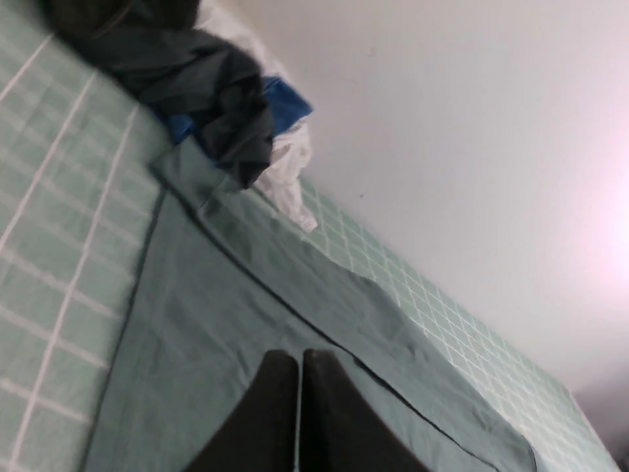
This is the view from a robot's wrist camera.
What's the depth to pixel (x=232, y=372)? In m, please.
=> 0.428m
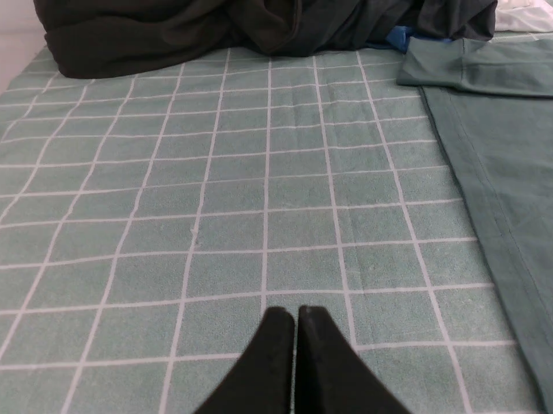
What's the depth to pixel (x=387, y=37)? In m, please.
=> 0.562m
